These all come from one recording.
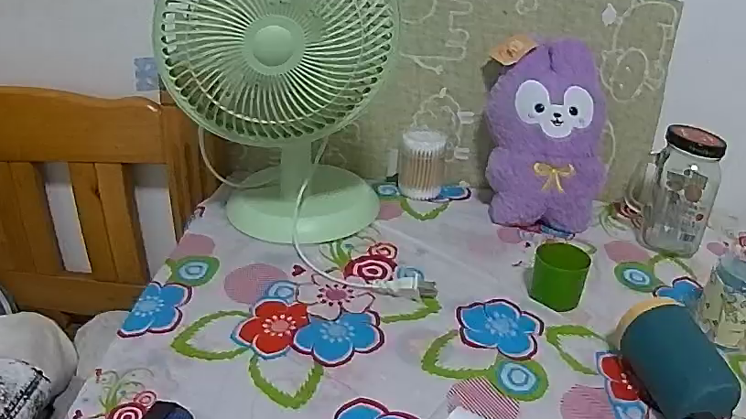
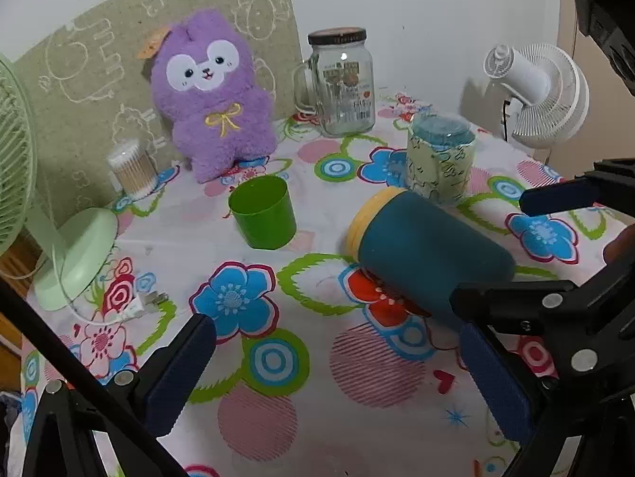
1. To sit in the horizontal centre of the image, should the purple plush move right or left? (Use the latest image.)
Right
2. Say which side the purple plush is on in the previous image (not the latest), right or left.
Right
